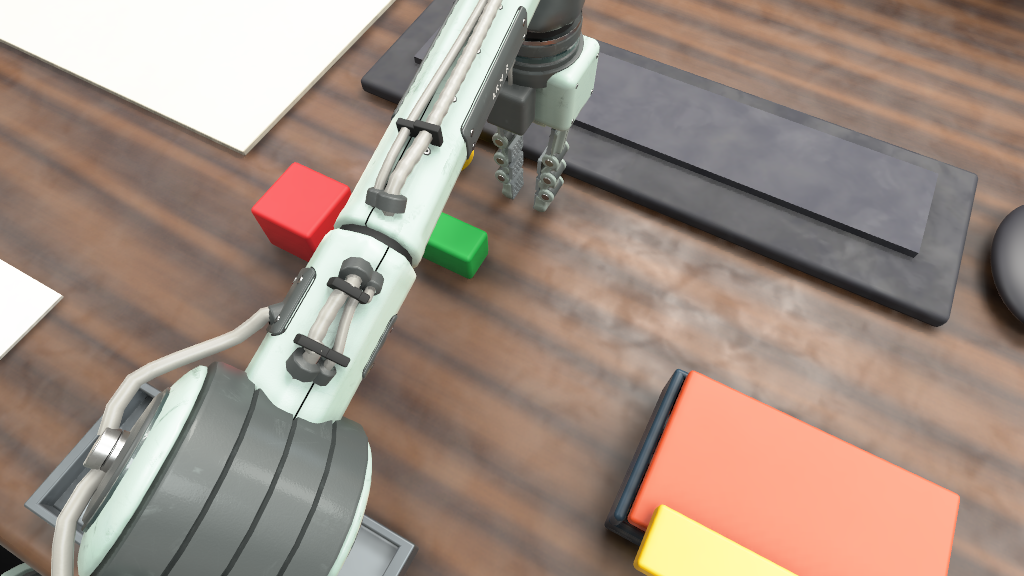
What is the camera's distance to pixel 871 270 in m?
0.53

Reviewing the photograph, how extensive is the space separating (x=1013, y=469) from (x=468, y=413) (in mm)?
421

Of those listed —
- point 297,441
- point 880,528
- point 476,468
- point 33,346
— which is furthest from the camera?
point 33,346

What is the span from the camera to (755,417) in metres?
0.41

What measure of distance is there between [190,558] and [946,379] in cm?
55.3

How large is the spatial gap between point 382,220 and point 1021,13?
0.86 metres

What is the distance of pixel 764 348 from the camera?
1.676 feet

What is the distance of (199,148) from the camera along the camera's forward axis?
0.61 metres

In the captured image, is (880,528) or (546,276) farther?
(546,276)

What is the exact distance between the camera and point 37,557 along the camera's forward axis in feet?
1.42

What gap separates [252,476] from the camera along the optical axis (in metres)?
0.20

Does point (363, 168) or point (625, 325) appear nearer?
point (625, 325)

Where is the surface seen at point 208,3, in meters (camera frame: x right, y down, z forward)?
(-0.357, -0.334, 0.711)

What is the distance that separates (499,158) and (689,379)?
252mm

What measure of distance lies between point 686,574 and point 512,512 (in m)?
0.14

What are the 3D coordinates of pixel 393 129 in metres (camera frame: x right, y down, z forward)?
(-0.053, -0.071, 0.272)

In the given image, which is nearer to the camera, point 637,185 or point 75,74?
point 637,185

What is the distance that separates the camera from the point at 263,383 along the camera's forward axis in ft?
0.75

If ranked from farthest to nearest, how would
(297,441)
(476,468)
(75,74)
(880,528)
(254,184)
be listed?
1. (75,74)
2. (254,184)
3. (476,468)
4. (880,528)
5. (297,441)

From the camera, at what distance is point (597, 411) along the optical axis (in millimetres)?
484

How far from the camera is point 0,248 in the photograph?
0.56 metres

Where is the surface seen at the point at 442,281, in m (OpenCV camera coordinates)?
(-0.062, -0.006, 0.541)

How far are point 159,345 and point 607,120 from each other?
456 mm
